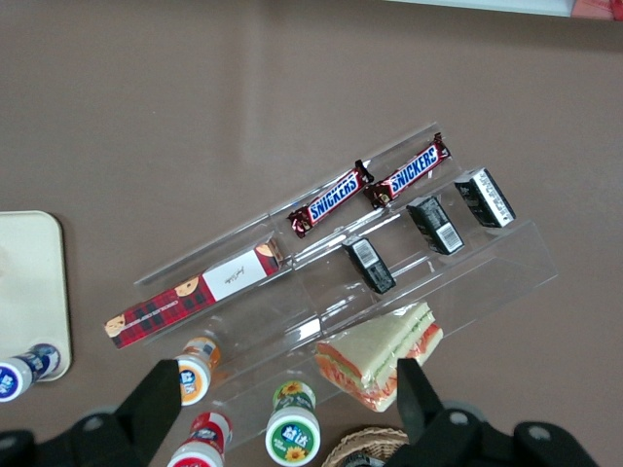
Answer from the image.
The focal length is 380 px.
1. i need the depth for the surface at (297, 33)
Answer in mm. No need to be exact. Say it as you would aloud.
Five hundred seventy millimetres
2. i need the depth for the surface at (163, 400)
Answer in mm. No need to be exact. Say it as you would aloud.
One hundred twenty-five millimetres
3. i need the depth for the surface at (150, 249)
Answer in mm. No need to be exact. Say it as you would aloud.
Five hundred eighty-two millimetres
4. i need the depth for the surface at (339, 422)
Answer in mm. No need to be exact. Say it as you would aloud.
Six hundred six millimetres
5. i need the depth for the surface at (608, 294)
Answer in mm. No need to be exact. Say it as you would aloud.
Six hundred five millimetres
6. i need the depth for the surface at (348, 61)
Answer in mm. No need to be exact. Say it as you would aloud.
Five hundred seventy-four millimetres
